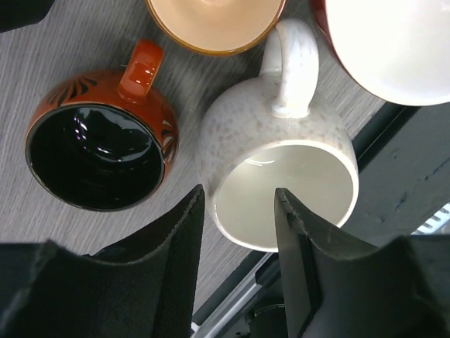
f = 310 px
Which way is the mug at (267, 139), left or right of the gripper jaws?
I'd say right.
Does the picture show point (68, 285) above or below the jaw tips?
Point (68, 285) appears below the jaw tips in the picture.
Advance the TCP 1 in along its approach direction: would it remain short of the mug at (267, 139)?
Nope.
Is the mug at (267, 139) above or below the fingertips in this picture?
In the picture, the mug at (267, 139) is above the fingertips.
